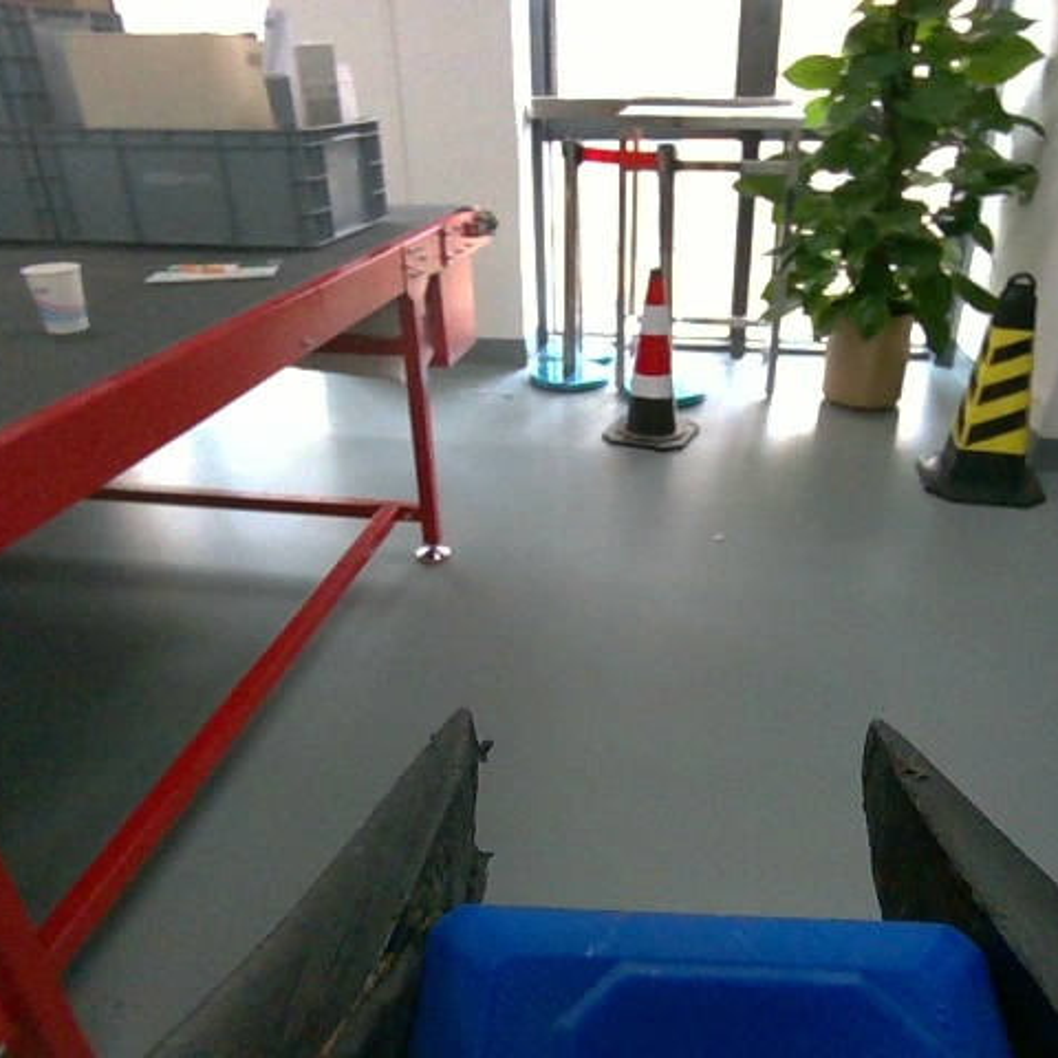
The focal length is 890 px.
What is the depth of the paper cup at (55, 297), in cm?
112.8
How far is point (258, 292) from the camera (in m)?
1.42
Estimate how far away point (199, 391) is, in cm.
115.0
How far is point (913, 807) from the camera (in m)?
0.08
